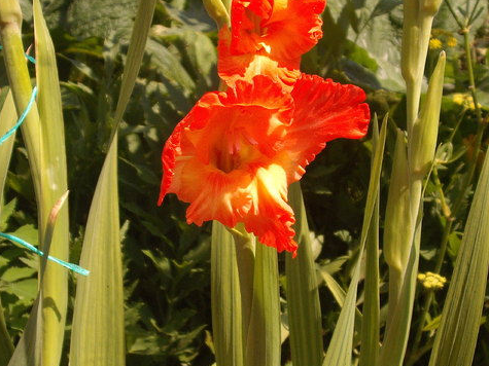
**Question:** Can you tell how far the spot at 1,119 is from the camera? Report lengths in inches. Just the number.
**Answer:** 27.7

**Question:** how about the orange gladiolus bloom near 257,150, is it farther than 10 in from the camera
**Answer:** Yes.

**Question:** What's the 3D distance the green leaf near 49,194 to the orange gladiolus bloom near 257,150? Report lengths in inches. Just the number.
**Answer:** 4.6

**Question:** does the green leaf near 49,194 sit further than 30 in away from the lens
**Answer:** No.

**Question:** Is it the case that the spot at 412,35 lies farther from the camera than the spot at 348,95?
**Answer:** Yes.

**Question:** What is the true 3D distance from the spot at 1,119 to the spot at 412,35? Report lengths in inches. Just the number.
**Answer:** 10.2

**Question:** what is distance of the spot at 294,129 to the camera
Report lengths in inches. Just the number.
**Answer:** 21.9

